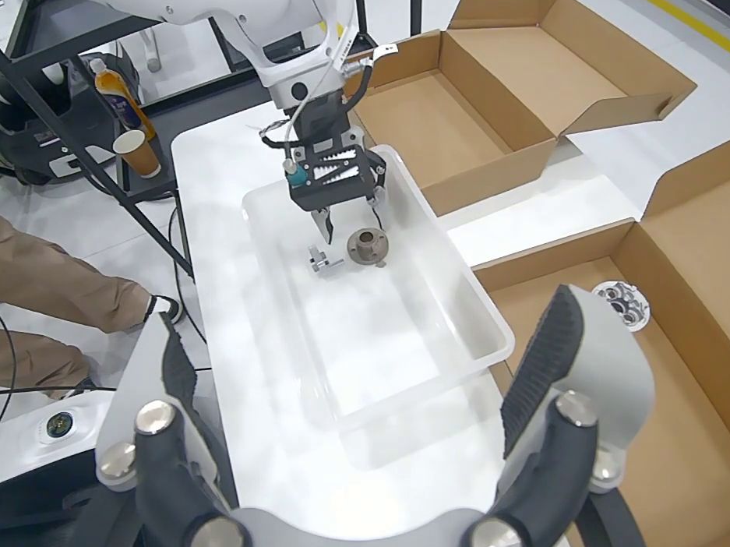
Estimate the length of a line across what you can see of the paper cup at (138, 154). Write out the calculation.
Physical span ≈ 11.2 cm
Edge pixels: (122, 133), (153, 175)
Span in pixels = √((153 − 122)² + (175 − 133)²) = 52 px
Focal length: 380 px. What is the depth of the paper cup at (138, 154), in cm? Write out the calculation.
Depth = focal length × physical span ÷ span in pixels = 380 × 11.2 ÷ 52 = 81.8 cm
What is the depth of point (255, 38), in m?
0.33
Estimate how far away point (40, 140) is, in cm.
123.7
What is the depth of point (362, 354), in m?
0.43
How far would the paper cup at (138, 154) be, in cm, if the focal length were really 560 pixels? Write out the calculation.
Depth = focal length × physical span ÷ span in pixels = 560 × 11.2 ÷ 52 = 120.6 cm
